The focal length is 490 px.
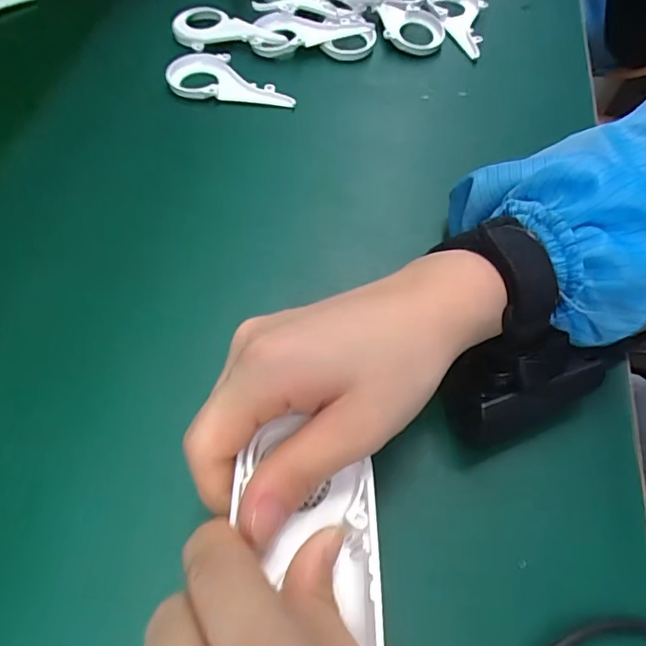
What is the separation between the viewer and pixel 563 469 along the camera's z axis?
8.98 inches

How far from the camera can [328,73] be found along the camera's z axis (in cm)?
37.3

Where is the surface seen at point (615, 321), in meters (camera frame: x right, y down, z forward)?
(0.127, -0.001, 0.211)

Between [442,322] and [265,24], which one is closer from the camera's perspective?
[442,322]

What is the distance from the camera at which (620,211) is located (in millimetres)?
206

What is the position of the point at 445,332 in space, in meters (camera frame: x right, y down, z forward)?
(0.047, 0.004, 0.189)

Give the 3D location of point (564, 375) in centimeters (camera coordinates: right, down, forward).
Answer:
(10.9, 2.4, 21.9)

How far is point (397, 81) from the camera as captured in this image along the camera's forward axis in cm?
37.4

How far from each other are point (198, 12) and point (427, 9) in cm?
18.4

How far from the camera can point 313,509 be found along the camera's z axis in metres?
0.178

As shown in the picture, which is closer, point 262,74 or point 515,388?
point 515,388

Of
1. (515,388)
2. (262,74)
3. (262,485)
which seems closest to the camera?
(262,485)

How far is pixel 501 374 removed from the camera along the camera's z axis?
0.688 ft

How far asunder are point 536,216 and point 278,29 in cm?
27.0

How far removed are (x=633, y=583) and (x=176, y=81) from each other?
40.2cm

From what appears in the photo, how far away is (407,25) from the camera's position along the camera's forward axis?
1.303 feet

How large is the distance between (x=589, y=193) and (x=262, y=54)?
0.270m

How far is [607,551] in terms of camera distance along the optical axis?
0.213 m

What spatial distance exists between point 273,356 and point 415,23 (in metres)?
0.359

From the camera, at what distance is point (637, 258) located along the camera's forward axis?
205 millimetres

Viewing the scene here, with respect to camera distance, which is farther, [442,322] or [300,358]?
[442,322]

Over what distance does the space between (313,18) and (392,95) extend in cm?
9.4

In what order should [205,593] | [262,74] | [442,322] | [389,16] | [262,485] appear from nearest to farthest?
[205,593], [262,485], [442,322], [262,74], [389,16]
